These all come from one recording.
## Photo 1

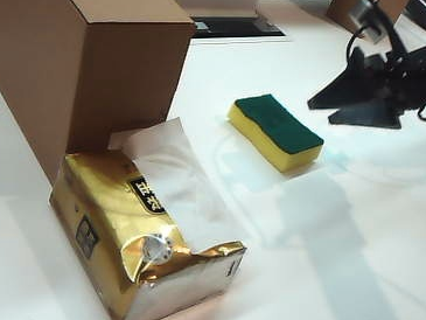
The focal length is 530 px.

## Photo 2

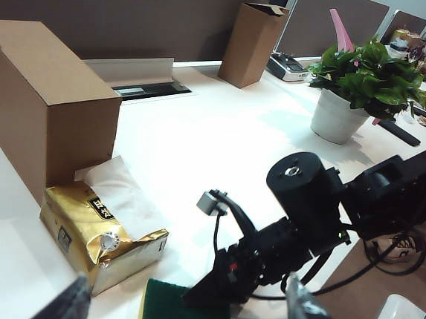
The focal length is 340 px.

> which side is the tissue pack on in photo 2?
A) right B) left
B
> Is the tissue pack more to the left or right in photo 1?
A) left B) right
A
